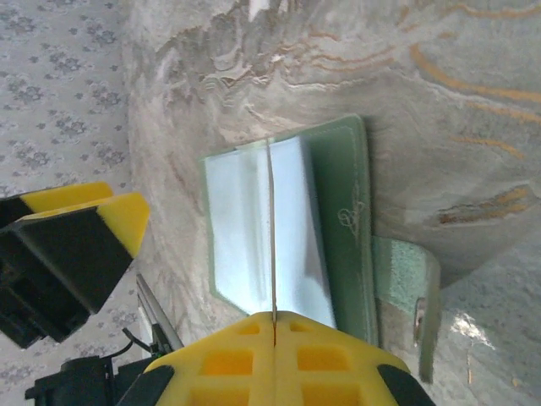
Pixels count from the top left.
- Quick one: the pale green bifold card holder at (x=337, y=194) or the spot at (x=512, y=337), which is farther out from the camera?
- The more distant is the pale green bifold card holder at (x=337, y=194).
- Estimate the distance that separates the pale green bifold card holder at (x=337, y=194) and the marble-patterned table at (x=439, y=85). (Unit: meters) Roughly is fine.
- Close to 0.05 m.
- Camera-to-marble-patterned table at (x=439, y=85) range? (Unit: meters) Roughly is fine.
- Roughly 0.09 m from the viewpoint.
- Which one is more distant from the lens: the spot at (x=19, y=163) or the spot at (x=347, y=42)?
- The spot at (x=19, y=163) lies farther out.
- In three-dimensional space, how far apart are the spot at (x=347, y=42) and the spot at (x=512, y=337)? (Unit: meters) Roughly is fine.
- Best guess: 0.10 m.
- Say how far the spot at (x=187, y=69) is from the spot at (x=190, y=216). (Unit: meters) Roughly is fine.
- Roughly 0.13 m.
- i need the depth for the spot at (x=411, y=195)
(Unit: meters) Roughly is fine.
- 0.10 m, roughly.
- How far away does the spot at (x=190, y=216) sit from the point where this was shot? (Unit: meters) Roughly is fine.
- Around 0.31 m.
